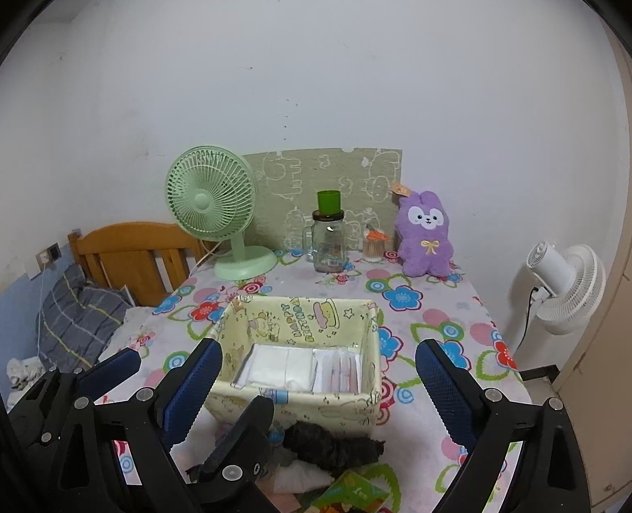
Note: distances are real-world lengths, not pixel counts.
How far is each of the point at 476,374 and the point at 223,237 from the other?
1.836ft

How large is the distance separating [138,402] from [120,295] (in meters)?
1.084

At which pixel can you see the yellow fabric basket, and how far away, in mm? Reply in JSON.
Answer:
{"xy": [298, 405], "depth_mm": 201}

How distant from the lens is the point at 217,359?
3.99 inches

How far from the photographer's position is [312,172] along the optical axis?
2.126 feet

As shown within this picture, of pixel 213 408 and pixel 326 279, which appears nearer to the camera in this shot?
pixel 213 408

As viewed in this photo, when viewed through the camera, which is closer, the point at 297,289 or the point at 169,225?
the point at 297,289

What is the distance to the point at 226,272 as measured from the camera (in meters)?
0.601

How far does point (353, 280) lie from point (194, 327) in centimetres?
35.2

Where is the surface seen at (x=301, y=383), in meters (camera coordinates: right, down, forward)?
(-0.018, 0.155, 0.280)

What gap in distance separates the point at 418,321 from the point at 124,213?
1.033 metres

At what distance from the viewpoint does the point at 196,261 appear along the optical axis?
2.497 ft

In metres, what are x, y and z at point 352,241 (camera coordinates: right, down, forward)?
(0.103, -0.044, 0.712)

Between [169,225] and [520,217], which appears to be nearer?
[520,217]

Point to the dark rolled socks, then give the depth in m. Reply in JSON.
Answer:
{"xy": [333, 444], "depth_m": 0.197}

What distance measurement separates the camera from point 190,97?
57.9 cm

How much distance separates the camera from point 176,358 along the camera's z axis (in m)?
0.356

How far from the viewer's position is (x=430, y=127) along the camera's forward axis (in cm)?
54.5

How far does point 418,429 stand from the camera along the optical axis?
23.1cm
